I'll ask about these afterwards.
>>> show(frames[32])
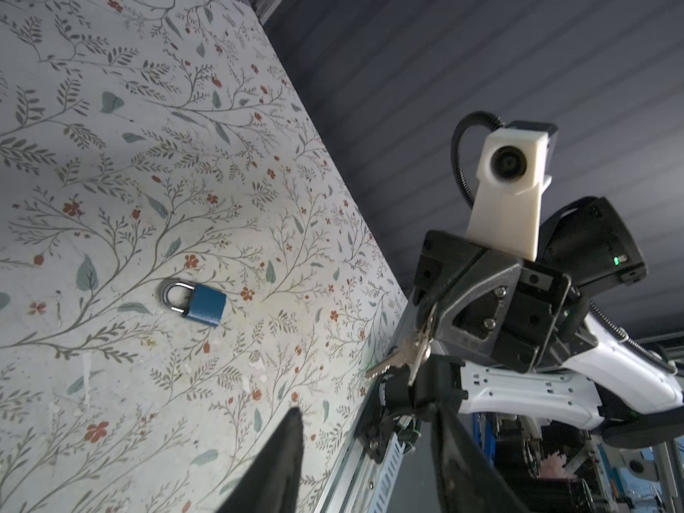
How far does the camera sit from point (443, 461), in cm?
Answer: Estimated at 7.8 cm.
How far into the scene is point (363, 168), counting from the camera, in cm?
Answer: Roughly 70.3 cm.
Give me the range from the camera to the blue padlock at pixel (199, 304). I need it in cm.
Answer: 32.6 cm.
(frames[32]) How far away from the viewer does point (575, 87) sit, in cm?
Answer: Point (575, 87) sits about 46.9 cm away.
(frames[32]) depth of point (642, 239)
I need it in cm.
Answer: Point (642, 239) sits about 49.9 cm away.
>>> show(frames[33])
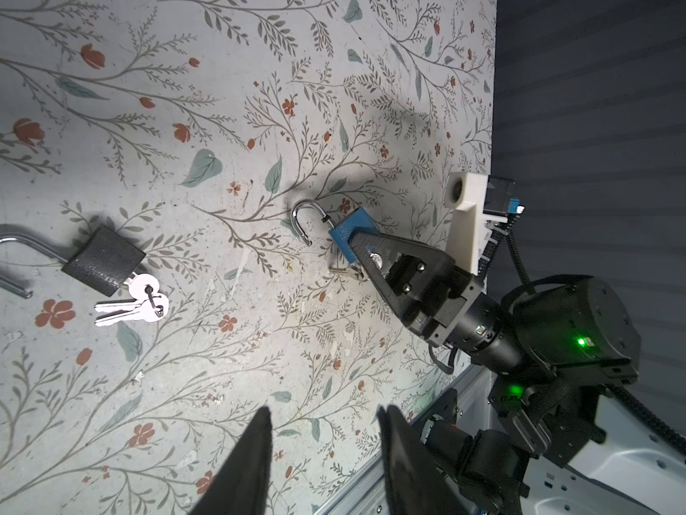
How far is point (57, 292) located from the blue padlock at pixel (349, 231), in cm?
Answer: I'd say 21.2 cm.
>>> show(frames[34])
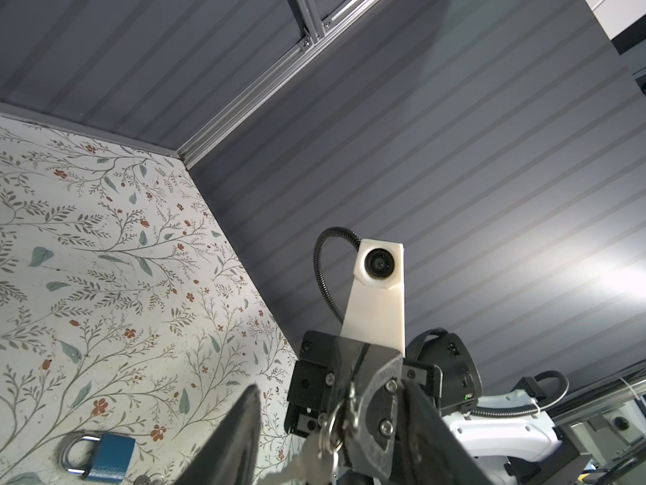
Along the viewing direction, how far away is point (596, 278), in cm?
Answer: It's about 58.8 cm away.
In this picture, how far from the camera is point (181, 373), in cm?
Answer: 41.1 cm or so.
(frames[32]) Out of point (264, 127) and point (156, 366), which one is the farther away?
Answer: Point (264, 127), I'd say.
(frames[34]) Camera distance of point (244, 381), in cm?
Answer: Looks like 50.8 cm.
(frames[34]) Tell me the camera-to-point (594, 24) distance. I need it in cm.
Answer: Point (594, 24) sits about 54.5 cm away.
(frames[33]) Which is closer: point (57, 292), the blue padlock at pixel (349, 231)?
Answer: Point (57, 292) is in front.
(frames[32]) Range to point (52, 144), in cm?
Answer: Point (52, 144) sits about 29.1 cm away.
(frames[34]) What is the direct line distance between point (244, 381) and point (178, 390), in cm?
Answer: 13.6 cm or so.
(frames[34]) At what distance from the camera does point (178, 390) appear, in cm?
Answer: Approximately 39.5 cm.
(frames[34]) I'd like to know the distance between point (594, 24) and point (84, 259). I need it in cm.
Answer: That's roughly 100.1 cm.
